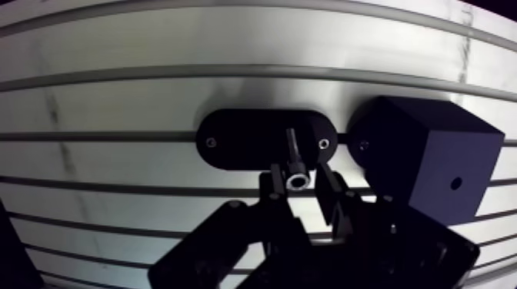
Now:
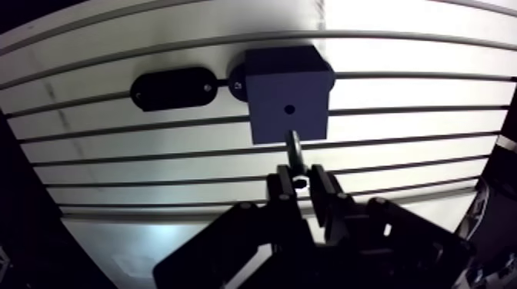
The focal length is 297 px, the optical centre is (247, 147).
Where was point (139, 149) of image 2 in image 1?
[182, 223]
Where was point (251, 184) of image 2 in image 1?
hidden
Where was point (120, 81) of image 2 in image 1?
[180, 113]
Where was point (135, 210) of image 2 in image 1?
out of view
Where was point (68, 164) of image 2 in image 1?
[63, 226]
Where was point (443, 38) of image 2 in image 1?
out of view
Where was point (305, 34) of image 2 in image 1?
[444, 86]
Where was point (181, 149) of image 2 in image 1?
hidden
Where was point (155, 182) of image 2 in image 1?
hidden
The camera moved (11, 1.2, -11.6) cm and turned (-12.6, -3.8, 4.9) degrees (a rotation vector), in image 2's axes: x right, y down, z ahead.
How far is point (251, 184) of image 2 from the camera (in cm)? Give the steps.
In image 1: hidden, so can't triangulate
Depth by eye ~ 42.3 cm
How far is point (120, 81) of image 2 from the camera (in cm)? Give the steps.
In image 1: (180, 113)
Lens distortion: too large to triangulate
Depth by eye ~ 32.3 cm
